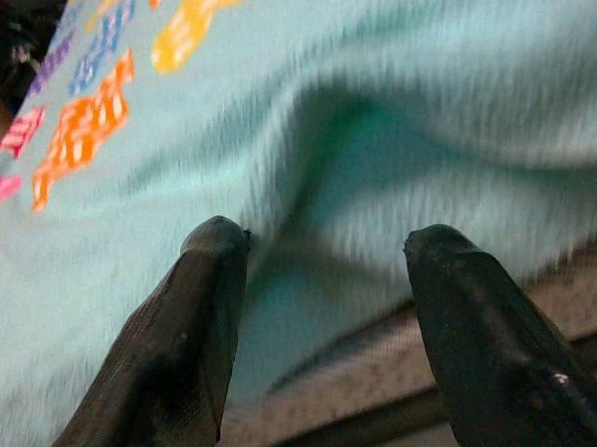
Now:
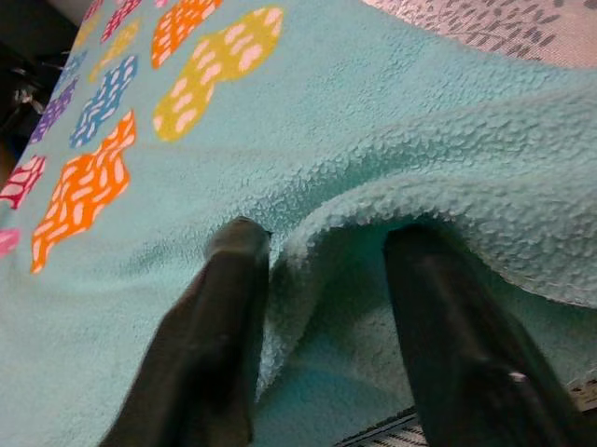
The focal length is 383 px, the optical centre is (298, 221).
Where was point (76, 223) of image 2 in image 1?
[77, 159]
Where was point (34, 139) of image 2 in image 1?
[32, 92]
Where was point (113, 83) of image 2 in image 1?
[110, 28]
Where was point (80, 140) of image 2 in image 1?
[79, 85]
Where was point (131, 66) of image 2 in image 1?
[128, 9]
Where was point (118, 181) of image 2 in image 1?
[117, 115]
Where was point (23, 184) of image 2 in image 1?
[23, 134]
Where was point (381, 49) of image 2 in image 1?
out of view
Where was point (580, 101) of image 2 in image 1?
out of view
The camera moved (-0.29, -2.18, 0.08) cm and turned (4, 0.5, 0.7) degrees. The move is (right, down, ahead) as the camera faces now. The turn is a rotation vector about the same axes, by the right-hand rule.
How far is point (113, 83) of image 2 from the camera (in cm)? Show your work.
In image 1: (110, 28)
Lens distortion: small
With the camera's turn undone = (110, 28) rotated by (-4, -0.5, -0.7) degrees = (110, 62)
Disparity in y = 62 - 83 = -21 px
Pixels from centre = 62 - 221 = -159 px
Depth = (focal length * move down - pixels from centre * move ahead) / disparity = (383 * (-2.18) - (-159) * 0.08) / (-21) = (-834.94 - (-12.72)) / (-21) = -822.22 / (-21) = 39.2 cm
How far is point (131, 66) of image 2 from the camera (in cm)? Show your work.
In image 1: (128, 9)
Lens distortion: small
With the camera's turn undone = (128, 9) rotated by (-4, -0.5, -0.7) degrees = (128, 44)
Disparity in y = 44 - 66 = -22 px
Pixels from centre = 44 - 221 = -177 px
Depth = (focal length * move down - pixels from centre * move ahead) / disparity = (383 * (-2.18) - (-177) * 0.08) / (-22) = (-834.94 - (-14.16)) / (-22) = -820.78 / (-22) = 37.3 cm
